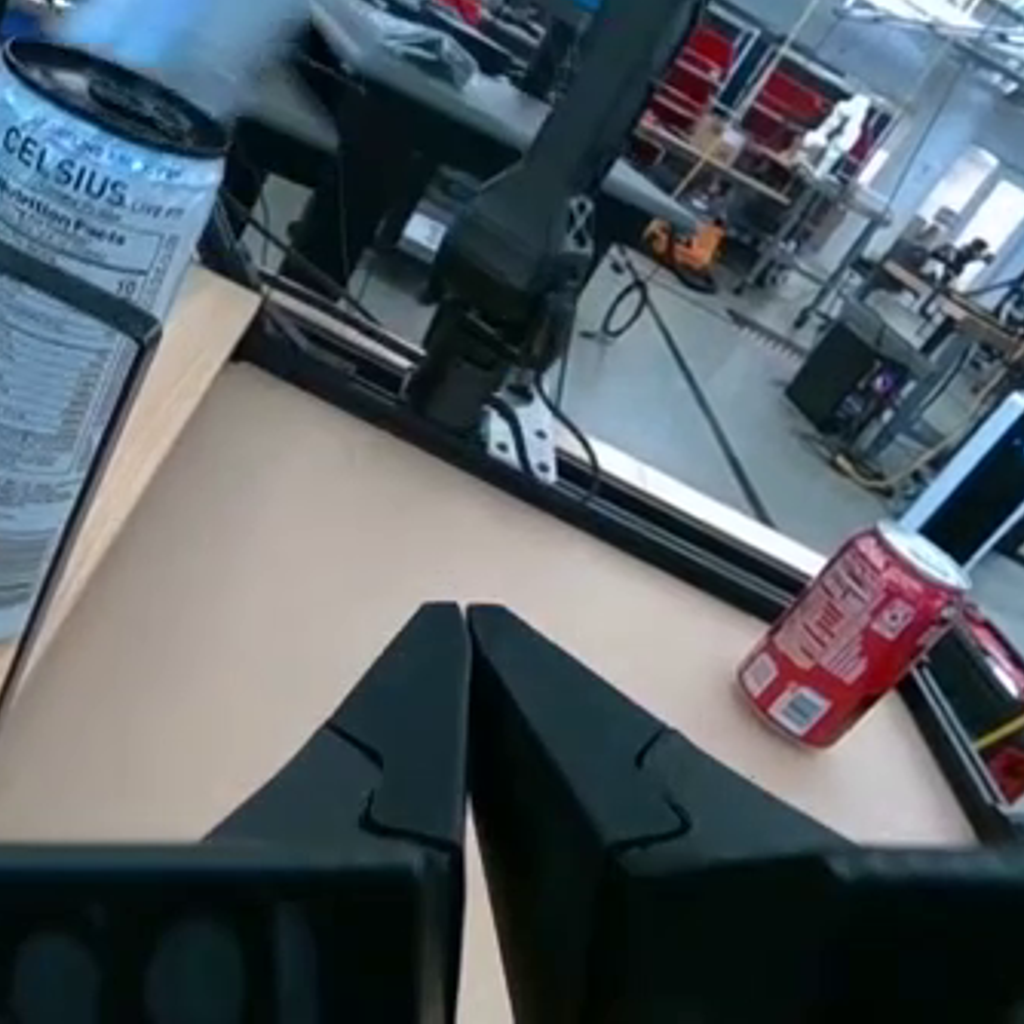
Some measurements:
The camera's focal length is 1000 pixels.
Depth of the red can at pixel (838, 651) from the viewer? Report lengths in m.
0.52
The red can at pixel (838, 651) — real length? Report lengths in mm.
124
